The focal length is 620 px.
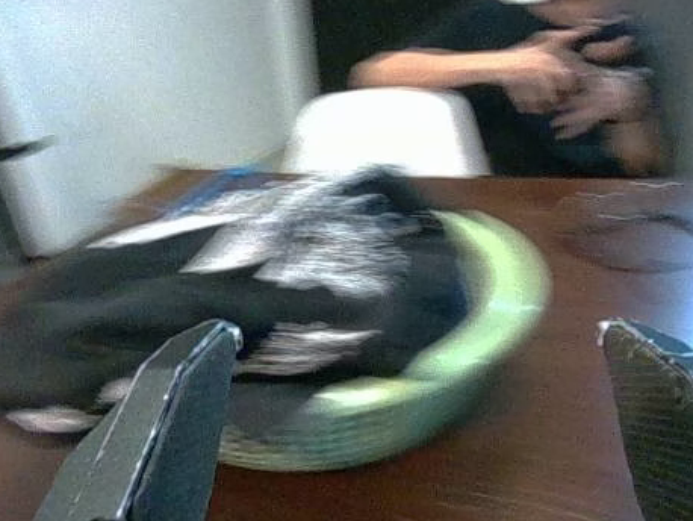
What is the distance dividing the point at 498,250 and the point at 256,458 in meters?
0.209

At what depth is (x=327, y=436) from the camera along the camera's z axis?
0.331 m

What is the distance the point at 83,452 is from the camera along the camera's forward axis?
0.077 metres

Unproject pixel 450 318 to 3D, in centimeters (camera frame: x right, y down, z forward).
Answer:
(6.0, 3.4, 35.9)

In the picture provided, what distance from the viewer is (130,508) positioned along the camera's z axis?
7.0 cm

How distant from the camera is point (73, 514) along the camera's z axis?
0.069m

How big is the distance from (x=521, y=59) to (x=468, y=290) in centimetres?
63.7

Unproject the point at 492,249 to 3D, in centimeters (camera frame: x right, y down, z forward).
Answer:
(10.1, -0.8, 42.9)

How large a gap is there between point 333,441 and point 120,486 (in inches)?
10.74

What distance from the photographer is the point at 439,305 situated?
1.179 ft

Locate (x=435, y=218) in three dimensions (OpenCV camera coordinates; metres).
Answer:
(0.062, -0.029, 0.432)

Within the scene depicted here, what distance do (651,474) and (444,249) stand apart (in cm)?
31.4

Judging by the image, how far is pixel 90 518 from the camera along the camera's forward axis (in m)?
0.068

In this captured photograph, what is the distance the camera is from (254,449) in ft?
1.131

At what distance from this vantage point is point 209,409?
0.097m

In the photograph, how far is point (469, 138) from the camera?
103.6cm
